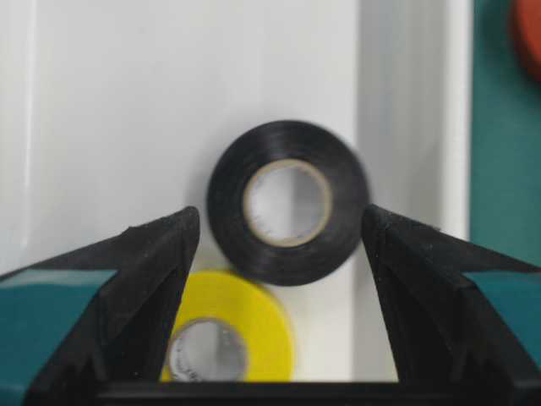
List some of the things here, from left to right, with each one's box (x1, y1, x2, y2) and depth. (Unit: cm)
1. white plastic bin: [0, 0, 470, 381], 26.0 cm
2. yellow tape roll: [161, 271, 293, 381], 22.9 cm
3. black tape roll: [207, 121, 369, 286], 22.7 cm

